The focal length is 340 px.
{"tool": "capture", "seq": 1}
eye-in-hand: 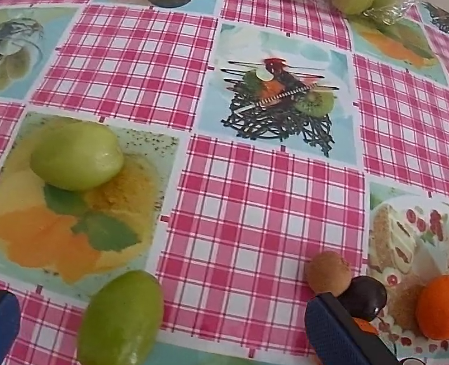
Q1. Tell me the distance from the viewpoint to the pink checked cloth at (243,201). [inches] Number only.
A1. 8.0

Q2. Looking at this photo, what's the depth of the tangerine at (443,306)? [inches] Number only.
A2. 6.4

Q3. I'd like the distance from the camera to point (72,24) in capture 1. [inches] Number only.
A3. 10.1

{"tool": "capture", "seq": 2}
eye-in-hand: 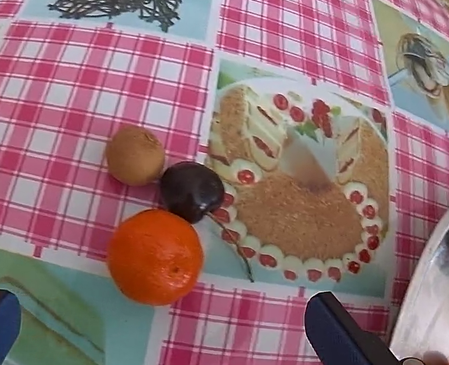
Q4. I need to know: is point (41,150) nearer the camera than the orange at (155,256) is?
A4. No.

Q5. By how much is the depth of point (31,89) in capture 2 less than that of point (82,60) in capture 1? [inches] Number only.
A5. 3.6

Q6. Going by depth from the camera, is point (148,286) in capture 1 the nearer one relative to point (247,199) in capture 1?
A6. Yes.

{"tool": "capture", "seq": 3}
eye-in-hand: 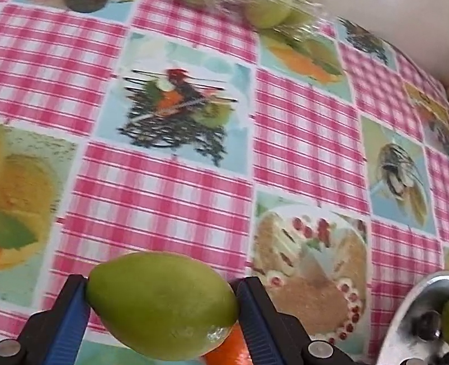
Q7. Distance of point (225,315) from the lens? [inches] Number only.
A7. 4.1

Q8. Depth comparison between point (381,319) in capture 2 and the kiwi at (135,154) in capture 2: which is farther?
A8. point (381,319) in capture 2

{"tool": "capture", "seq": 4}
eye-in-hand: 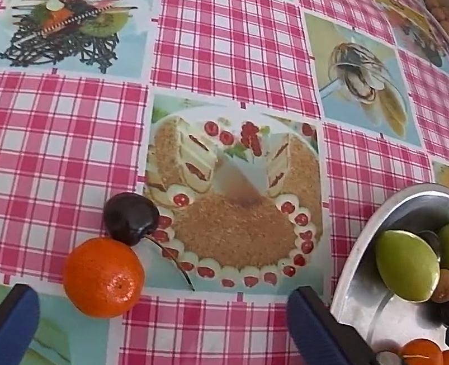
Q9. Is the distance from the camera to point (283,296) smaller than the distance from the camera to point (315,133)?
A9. Yes.

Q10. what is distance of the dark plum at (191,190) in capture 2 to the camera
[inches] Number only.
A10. 5.3

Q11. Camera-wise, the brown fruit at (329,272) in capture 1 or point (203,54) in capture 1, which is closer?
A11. brown fruit at (329,272) in capture 1

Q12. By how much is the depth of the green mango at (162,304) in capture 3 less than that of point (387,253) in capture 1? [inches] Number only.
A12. 4.2

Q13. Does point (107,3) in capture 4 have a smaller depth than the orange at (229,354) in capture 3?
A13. No.

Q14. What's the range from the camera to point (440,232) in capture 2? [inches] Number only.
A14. 5.9

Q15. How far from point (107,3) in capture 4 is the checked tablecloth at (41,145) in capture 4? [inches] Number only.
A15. 4.9

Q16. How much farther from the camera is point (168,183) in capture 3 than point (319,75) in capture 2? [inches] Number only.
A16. 1.2

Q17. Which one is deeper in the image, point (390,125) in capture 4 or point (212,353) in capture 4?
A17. point (390,125) in capture 4

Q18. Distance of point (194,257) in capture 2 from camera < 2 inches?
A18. No.

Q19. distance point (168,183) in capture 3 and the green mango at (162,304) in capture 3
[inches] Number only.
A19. 5.5

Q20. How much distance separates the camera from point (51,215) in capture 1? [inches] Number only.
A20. 7.2

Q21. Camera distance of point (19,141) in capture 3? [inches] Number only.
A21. 7.8

